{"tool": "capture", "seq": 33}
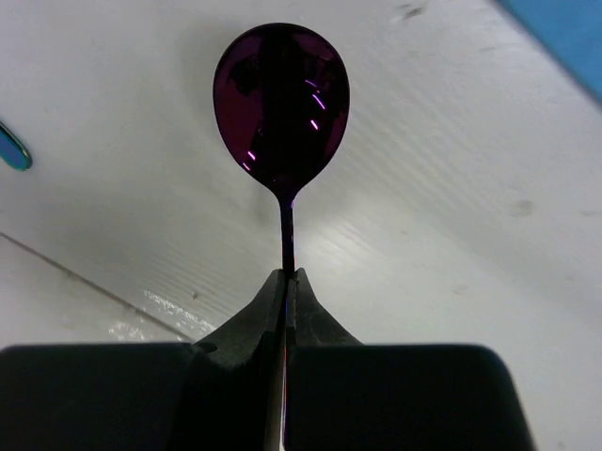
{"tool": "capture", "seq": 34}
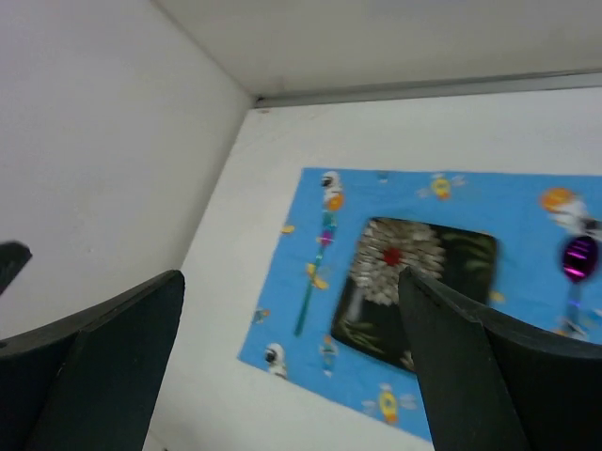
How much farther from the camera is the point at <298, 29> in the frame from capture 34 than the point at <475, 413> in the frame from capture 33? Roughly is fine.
23 inches
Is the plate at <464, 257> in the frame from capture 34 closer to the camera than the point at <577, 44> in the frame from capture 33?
No
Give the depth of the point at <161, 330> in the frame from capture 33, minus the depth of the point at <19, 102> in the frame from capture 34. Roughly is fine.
-14 inches
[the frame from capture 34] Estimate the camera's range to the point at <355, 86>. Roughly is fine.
Approximately 28 inches
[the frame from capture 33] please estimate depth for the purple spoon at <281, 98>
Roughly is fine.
Approximately 5 inches
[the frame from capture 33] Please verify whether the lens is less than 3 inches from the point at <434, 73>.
No
